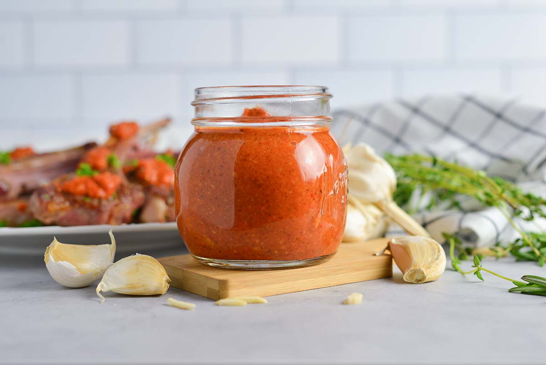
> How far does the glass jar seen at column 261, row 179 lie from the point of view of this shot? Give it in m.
0.445
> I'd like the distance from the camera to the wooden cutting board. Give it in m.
0.453
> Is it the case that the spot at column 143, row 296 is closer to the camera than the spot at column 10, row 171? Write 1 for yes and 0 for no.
1
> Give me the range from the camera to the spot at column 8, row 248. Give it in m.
0.529
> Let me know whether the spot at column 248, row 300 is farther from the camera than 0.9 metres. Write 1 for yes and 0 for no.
0
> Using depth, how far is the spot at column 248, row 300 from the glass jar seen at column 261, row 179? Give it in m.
0.059
